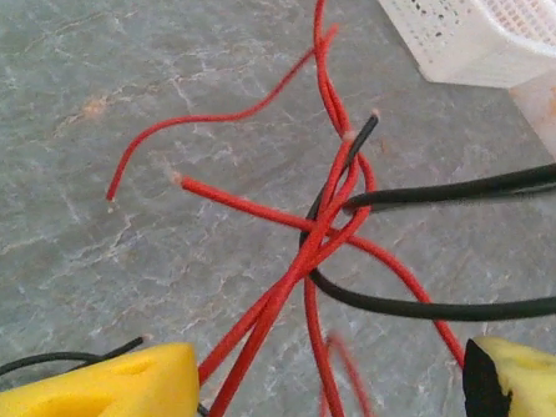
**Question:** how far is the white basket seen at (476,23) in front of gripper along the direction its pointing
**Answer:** 409 millimetres

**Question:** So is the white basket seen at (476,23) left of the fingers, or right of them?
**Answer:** Right

